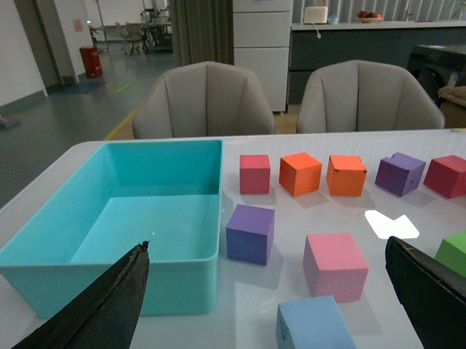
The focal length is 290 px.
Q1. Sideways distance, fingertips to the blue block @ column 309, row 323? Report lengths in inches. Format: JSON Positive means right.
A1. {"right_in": 2.5}

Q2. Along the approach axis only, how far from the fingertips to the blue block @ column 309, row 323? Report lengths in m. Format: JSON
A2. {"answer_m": 0.091}

